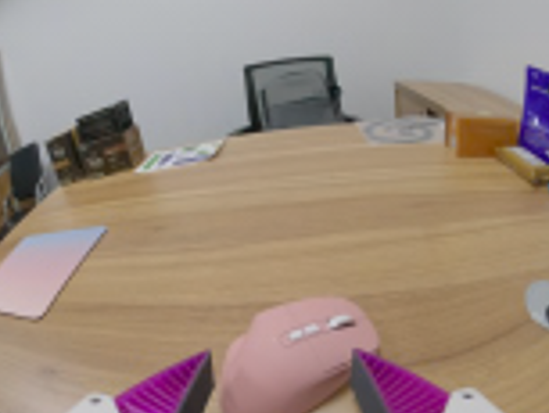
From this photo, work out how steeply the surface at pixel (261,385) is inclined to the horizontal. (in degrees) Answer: 34 deg
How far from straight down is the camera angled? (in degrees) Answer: 62 deg
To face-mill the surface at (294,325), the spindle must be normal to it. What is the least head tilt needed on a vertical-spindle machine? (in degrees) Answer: 9 deg
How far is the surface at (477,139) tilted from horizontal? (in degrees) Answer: 84 deg
